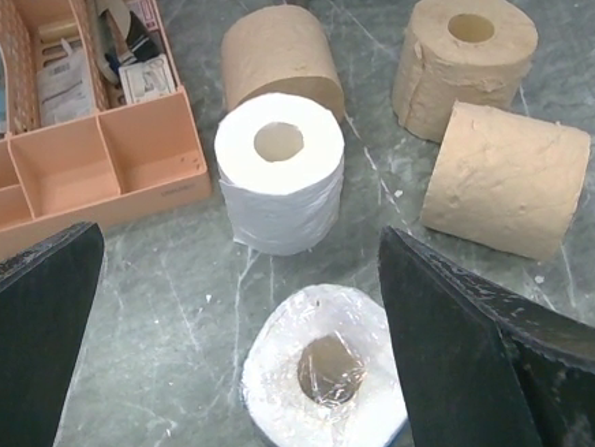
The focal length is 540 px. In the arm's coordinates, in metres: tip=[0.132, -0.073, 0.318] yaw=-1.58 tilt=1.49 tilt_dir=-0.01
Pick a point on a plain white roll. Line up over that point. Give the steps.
Plain white roll: at (322, 443)
Spot straight below the gripper: (280, 405)
Error right in the image ~ 0.023 m
Error up in the image ~ -0.020 m
Image right, in the arm's axes = (cos(yaw), sin(yaw)) = (cos(-1.58), sin(-1.58)) = (-0.009, -1.000)
Image up, in the arm's axes = (-sin(yaw), cos(yaw)) = (1.000, -0.009)
Move = error right * image right + error up * image up = 0.023 * (-0.009, -1.000) + (-0.020) * (1.000, -0.009) = (-0.020, -0.023) m
Goal = tip + move = (0.132, -0.073) + (-0.020, -0.023) = (0.112, -0.096) m
Length of the move = sqrt((-0.020)**2 + (-0.023)**2) = 0.030 m
Lined up already (within 0.02 m)? 0.030 >= 0.02, so no
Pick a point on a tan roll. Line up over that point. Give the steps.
Tan roll: at (468, 43)
Spot straight below the gripper: (280, 405)
Error right in the image ~ 0.173 m
Error up in the image ~ 0.305 m
Image right, in the arm's axes = (cos(yaw), sin(yaw)) = (cos(-1.58), sin(-1.58)) = (-0.009, -1.000)
Image up, in the arm's axes = (-sin(yaw), cos(yaw)) = (1.000, -0.009)
Move = error right * image right + error up * image up = 0.173 * (-0.009, -1.000) + 0.305 * (1.000, -0.009) = (0.303, -0.176) m
Goal = tip + move = (0.132, -0.073) + (0.303, -0.176) = (0.435, -0.249) m
Length of the move = sqrt(0.303**2 + (-0.176)**2) = 0.350 m
Lined up already (within 0.02 m)? 0.350 >= 0.02, so no
